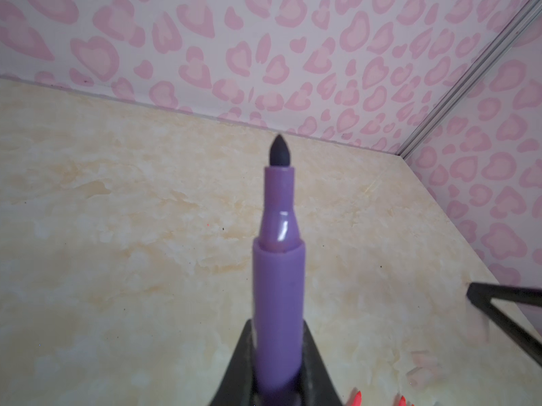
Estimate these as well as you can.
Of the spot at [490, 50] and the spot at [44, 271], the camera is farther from the spot at [490, 50].
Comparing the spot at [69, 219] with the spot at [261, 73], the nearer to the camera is the spot at [69, 219].
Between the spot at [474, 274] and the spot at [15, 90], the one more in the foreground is the spot at [15, 90].
